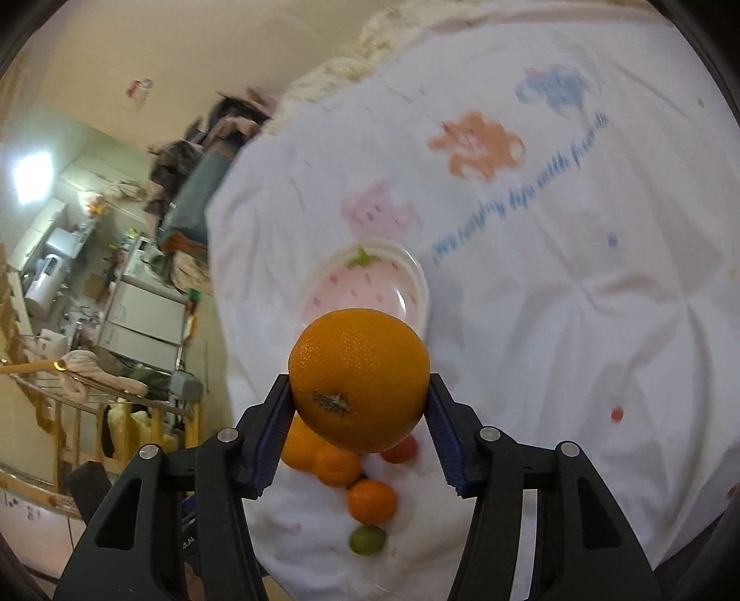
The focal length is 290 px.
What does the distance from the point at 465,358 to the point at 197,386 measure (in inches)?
76.99

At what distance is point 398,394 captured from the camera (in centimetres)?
9.7

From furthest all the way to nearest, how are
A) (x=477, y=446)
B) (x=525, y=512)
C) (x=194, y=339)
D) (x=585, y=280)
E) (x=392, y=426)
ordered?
1. (x=194, y=339)
2. (x=585, y=280)
3. (x=525, y=512)
4. (x=392, y=426)
5. (x=477, y=446)

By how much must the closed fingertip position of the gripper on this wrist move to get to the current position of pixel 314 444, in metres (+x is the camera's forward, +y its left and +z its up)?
(0.120, 0.044, -0.094)

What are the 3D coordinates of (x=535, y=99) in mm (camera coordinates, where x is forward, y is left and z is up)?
(233, -221, 261)

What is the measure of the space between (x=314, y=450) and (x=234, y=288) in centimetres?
36.6

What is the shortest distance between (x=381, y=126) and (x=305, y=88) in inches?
21.37

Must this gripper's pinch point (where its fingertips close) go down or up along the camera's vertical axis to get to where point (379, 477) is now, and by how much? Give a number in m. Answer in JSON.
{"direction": "down", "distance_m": 0.119}

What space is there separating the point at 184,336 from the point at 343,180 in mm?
2441

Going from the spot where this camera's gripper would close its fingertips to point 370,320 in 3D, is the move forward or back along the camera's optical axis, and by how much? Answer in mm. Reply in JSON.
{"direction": "back", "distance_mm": 19}

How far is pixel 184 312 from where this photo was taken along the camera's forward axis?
244.0cm

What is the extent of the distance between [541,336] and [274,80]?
1.534 meters

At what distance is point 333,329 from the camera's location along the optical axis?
0.352ft

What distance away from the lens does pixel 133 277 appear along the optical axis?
205.7 centimetres

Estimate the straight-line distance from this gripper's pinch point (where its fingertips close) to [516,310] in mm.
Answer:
142

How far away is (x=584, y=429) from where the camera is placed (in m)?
0.134

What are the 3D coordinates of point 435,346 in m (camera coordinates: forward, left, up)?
(0.246, -0.068, -0.034)

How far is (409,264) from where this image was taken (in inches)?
11.21

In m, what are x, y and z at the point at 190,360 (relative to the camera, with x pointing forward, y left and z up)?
(2.055, 1.407, -0.440)

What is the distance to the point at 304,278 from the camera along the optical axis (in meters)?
0.403

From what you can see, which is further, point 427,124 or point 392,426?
point 427,124

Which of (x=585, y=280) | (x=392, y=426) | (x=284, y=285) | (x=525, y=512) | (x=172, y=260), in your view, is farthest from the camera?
(x=172, y=260)

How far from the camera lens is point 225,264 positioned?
1.741 ft

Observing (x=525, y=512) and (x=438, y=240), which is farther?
(x=438, y=240)

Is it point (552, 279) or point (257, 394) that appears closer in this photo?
point (552, 279)

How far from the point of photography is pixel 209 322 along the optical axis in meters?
1.984

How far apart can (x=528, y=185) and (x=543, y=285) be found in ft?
0.364
